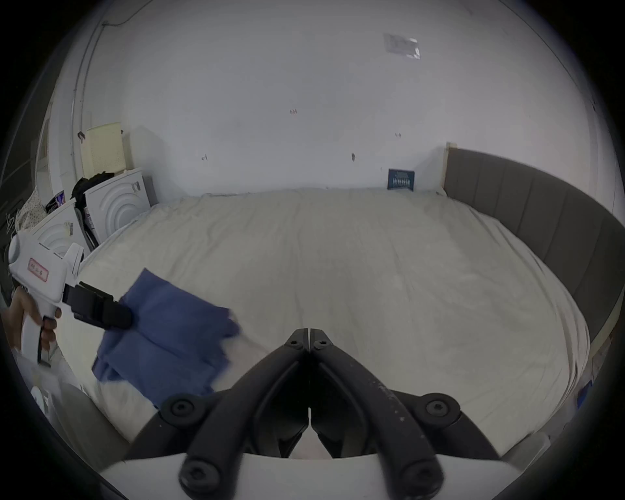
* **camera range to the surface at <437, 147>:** 34.0 in
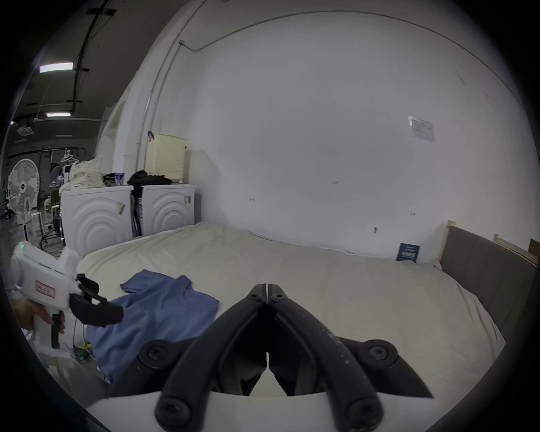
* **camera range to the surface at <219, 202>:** 58.0 in
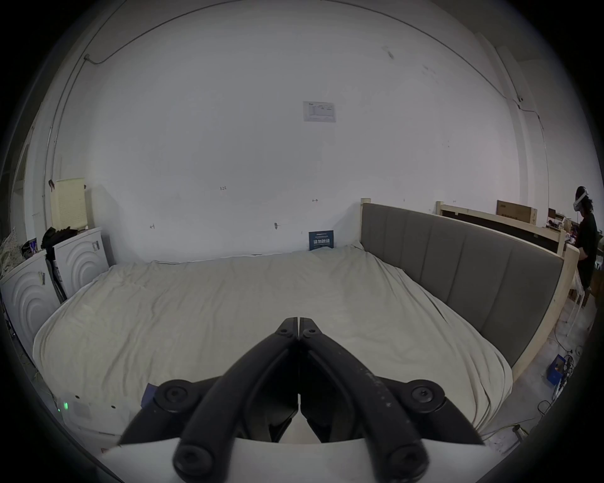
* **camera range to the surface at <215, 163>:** 40.0 in
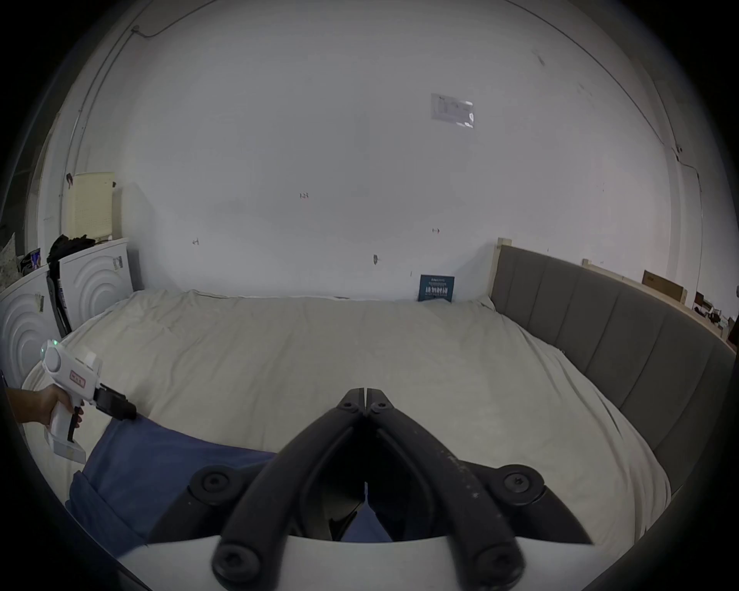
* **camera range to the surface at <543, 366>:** 17.7 in
